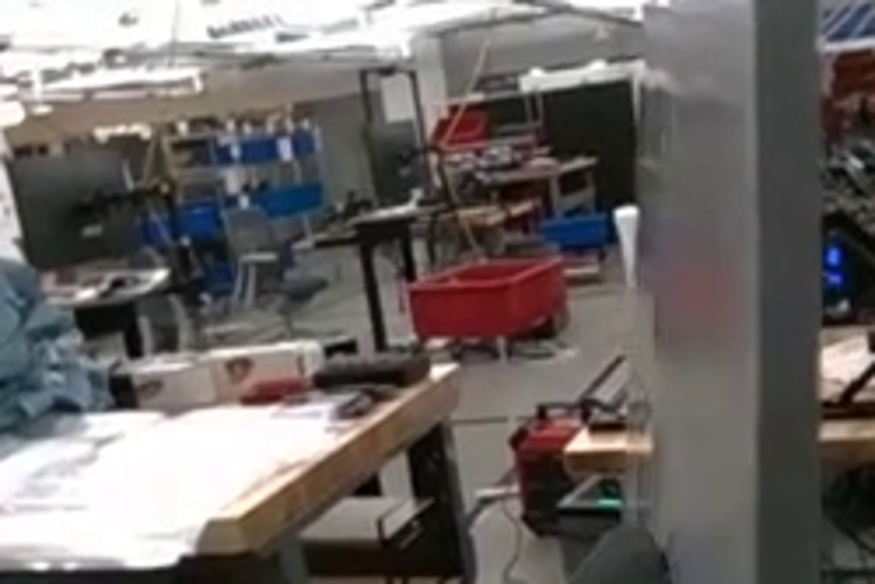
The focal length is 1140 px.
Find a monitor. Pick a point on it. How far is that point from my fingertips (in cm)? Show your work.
Where the fingertips would meet: pixel (682, 578), depth: about 11.0 cm
Monitor: pixel (68, 183), depth: about 460.2 cm
Forward = object depth - fingertip depth = 460.2 - 11.0 = 449.2 cm
Right of the fingertips: about -208.5 cm
Down from the fingertips: about -82.1 cm
Total distance = sqrt(forward^2 + right^2 + down^2) = sqrt(449.2^2 + (-208.5)^2 + (-82.1)^2) = 502.0 cm
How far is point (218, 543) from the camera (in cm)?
132.6
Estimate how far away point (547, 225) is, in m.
5.424
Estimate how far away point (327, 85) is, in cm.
532.2
